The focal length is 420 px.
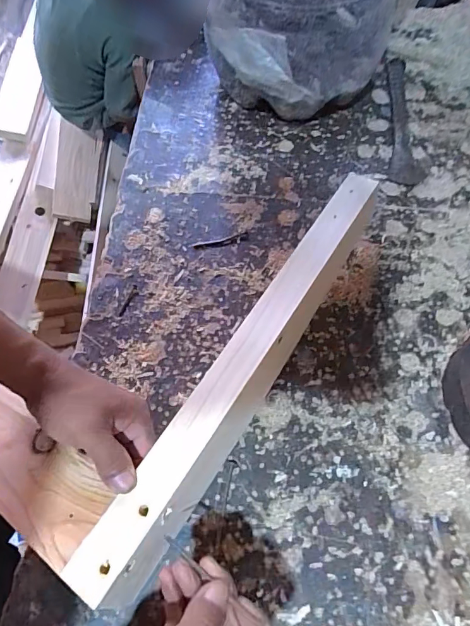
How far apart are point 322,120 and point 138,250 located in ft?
1.04

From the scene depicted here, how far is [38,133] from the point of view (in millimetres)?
1001

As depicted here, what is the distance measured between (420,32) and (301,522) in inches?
29.03

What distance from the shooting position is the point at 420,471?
15.19 inches

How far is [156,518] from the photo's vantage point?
309mm

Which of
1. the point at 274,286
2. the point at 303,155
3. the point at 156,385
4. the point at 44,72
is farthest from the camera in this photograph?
the point at 44,72

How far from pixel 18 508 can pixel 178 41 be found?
31.53 inches

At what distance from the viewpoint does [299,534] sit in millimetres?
364

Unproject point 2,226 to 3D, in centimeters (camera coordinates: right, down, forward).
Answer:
(-55.6, -20.7, 101.6)

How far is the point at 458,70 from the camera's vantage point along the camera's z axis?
62.8cm

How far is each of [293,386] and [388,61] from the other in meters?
0.53

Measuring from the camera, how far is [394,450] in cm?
39.4

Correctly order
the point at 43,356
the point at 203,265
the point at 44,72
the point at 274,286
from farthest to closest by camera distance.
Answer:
the point at 44,72
the point at 203,265
the point at 274,286
the point at 43,356

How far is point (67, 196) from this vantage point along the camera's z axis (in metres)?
1.03

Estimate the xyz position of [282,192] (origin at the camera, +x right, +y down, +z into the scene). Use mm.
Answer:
(60, -153, 540)

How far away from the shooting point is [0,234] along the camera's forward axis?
39.74 inches

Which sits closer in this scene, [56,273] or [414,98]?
[414,98]

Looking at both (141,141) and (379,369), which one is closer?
(379,369)

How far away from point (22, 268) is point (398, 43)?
0.87 meters

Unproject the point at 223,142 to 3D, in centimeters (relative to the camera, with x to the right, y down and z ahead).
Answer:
(-1.5, -23.5, 58.4)

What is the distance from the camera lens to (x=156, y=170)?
1.839 ft

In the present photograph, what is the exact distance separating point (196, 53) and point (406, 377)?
1.879 feet

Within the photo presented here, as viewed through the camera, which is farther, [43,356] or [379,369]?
[379,369]
